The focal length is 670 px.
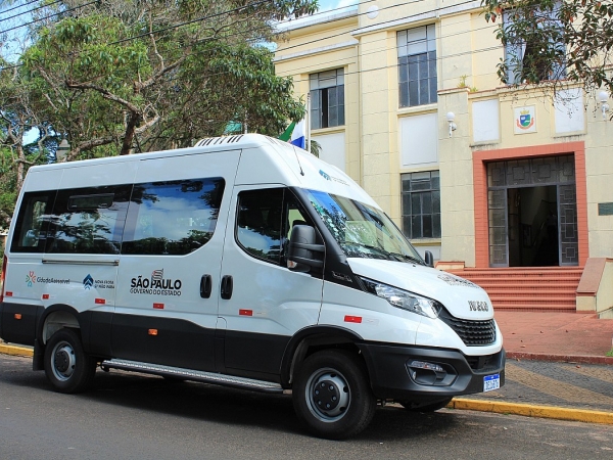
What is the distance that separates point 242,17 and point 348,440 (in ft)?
41.4

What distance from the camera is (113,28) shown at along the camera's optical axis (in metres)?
14.4

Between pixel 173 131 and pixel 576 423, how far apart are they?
13.1m

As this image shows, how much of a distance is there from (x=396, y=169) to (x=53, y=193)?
14.5 meters

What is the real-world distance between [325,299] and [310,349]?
0.61 metres

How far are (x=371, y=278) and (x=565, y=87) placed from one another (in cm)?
1471

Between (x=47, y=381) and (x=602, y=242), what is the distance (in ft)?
49.0

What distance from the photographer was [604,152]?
1846 cm

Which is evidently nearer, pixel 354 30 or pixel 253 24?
pixel 253 24

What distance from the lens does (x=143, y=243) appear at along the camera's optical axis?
796cm

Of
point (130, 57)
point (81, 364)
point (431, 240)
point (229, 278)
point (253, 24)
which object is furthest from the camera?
point (431, 240)

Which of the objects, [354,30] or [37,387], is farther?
[354,30]

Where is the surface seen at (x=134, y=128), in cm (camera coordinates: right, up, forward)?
(-359, 212, 1402)

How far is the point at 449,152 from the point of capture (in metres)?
20.7

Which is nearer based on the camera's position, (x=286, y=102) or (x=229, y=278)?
(x=229, y=278)

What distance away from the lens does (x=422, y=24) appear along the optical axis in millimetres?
21937

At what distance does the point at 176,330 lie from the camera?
24.2 feet

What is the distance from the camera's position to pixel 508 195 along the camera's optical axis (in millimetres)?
20608

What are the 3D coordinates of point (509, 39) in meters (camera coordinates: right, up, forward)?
(3.28, 3.08, 10.79)

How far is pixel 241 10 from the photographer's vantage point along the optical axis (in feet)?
53.3

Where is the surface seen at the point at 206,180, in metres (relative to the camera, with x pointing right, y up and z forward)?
(-1.12, 0.56, 7.54)

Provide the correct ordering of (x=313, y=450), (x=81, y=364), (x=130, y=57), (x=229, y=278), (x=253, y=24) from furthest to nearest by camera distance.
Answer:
(x=253, y=24) > (x=130, y=57) > (x=81, y=364) > (x=229, y=278) > (x=313, y=450)

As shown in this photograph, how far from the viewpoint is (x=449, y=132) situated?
20632 millimetres
